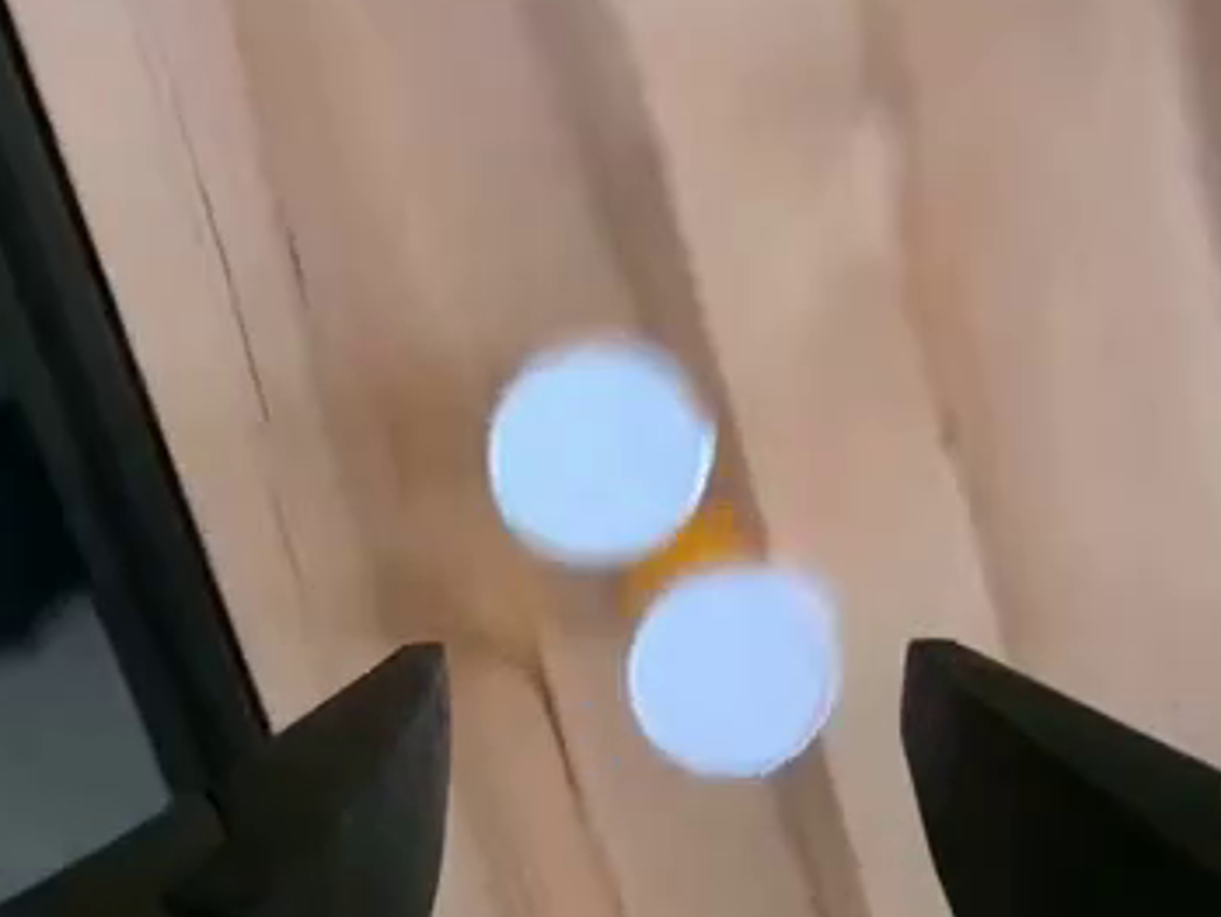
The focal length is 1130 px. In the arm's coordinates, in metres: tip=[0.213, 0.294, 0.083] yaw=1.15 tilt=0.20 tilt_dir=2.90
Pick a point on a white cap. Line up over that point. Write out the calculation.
White cap: at (730, 660)
Where the gripper would land: (682, 613)
Gap right in the image: about 0.006 m
Gap up in the image: about -0.006 m
Image right, in the arm's axes = (cos(yaw), sin(yaw)) = (cos(1.15), sin(1.15)) = (0.408, 0.913)
Image up, in the arm's axes = (-sin(yaw), cos(yaw)) = (-0.913, 0.408)
Move = gap right * image right + gap up * image up = 0.006 * (0.408, 0.913) + (-0.006) * (-0.913, 0.408) = (0.008, 0.003) m
New position = tip + move = (0.213, 0.294) + (0.008, 0.003) = (0.221, 0.297) m
Length of the move = sqrt(0.008^2 + 0.003^2) = 0.009 m
Already lined up (within 0.02 m)? 0.009 < 0.02, so yes
